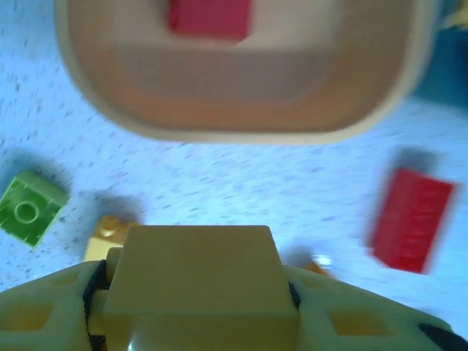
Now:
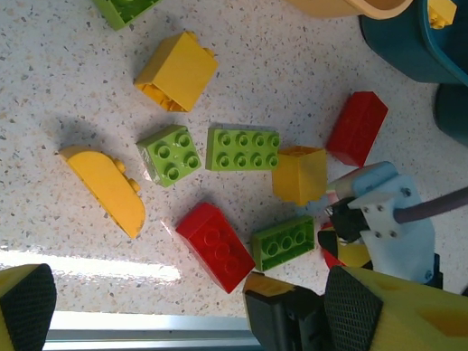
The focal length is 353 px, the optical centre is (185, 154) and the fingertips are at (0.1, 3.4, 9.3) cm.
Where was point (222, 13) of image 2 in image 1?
[159, 160]
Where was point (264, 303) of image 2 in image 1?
out of view
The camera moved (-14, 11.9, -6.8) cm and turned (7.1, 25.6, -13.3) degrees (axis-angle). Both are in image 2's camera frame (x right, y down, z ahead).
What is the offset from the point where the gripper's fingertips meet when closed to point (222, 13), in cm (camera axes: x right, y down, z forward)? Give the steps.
In image 1: (159, 160)
Lens distortion: small
Without the rotation = (159, 160) rotated by (-7.1, -25.6, 13.3) degrees = (-24, 181)
Shift in x = -24 - 222 = -246 px
Pixels from centre = -24 - 185 = -209 px
Depth = (focal length * move right - pixels from centre * move ahead) / shift = (353 * (-14) - (-209) * (-6.8)) / (-246) = (-4942 - 1421.2) / (-246) = -6363.2 / (-246) = 25.9 cm
Right of the camera = (x - centre x) * depth / focal length = (222 - 185) * 25.9 / 353 = 2.7 cm
Down from the camera = (y - centre y) * depth / focal length = (13 - 154) * 25.9 / 353 = -10.3 cm
Offset = (right, down, depth) - fingertips = (2.7, -10.3, 25.9) - (0.1, 3.4, 9.3) = (2.6, -13.7, 16.6) cm
Between the fingers? no
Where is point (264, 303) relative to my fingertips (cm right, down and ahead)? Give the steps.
In image 1: out of view, so can't triangulate
Depth by eye ≈ 22.5 cm
Right of the camera = (x - centre x) * depth / focal length = (264 - 185) * 22.5 / 353 = 5.0 cm
Down from the camera = (y - centre y) * depth / focal length = (303 - 154) * 22.5 / 353 = 9.5 cm
Offset = (right, down, depth) - fingertips = (5.0, 9.5, 22.5) - (0.1, 3.4, 9.3) = (4.9, 6.1, 13.2) cm
Between the fingers? no
